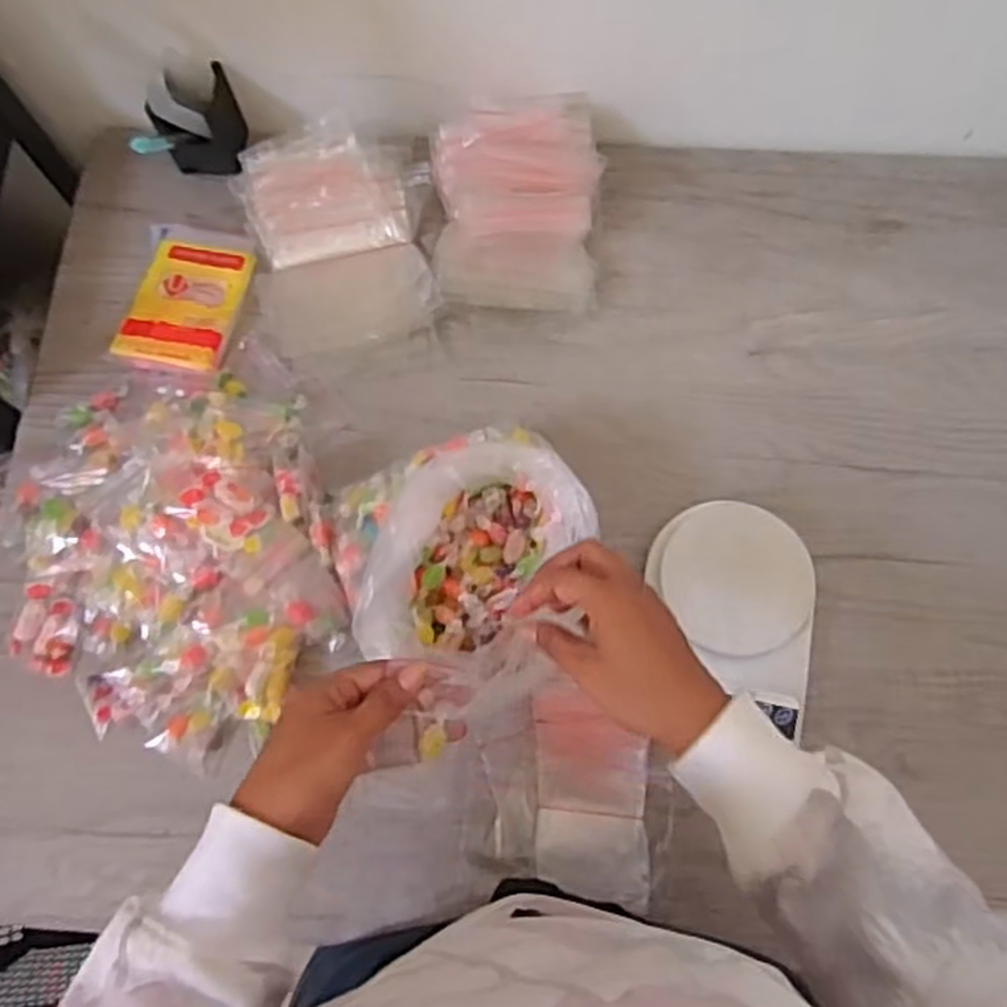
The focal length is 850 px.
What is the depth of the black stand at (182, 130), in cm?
73.8
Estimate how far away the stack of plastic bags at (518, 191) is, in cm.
71.4
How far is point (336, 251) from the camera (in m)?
0.685
